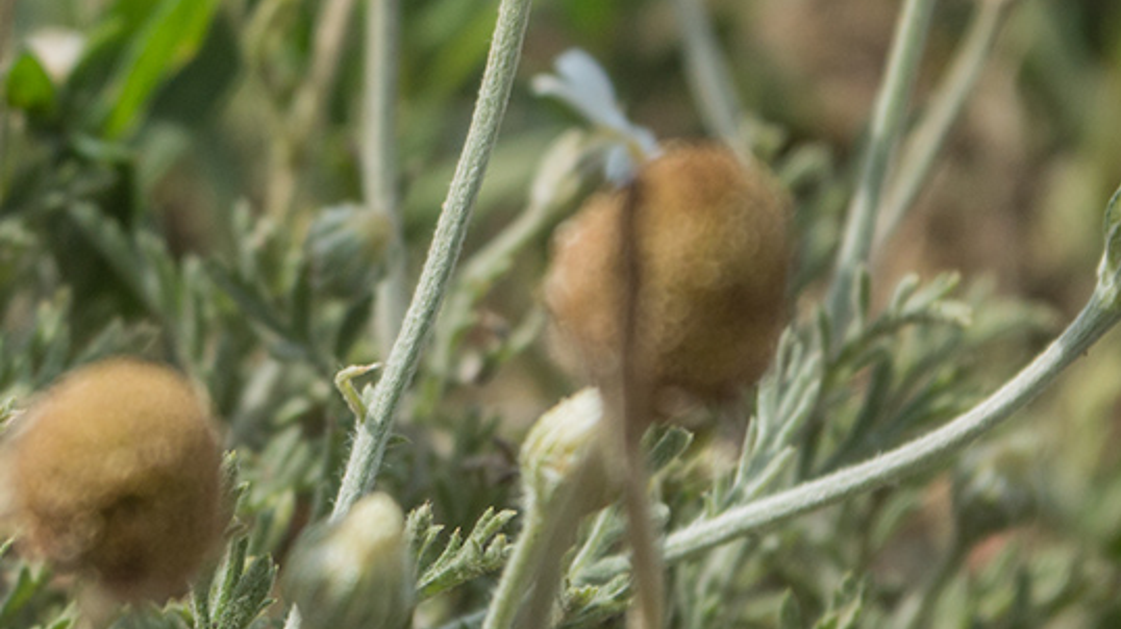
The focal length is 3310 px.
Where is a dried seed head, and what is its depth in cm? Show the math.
Pixel: (678, 275)
Endpoints: (607, 384), (751, 163)
Apparent size = √((751 - 607)² + (384 - 163)²) = 264 px
Real size ≈ 1.4 cm
Depth = focal length · real size / apparent size = 3310 · 1.4 / 264 = 17.6 cm
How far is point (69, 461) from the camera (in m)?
0.18
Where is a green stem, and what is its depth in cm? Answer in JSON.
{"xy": [469, 165], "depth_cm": 20.1}
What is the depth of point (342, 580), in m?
0.18
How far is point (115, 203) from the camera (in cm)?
28.1
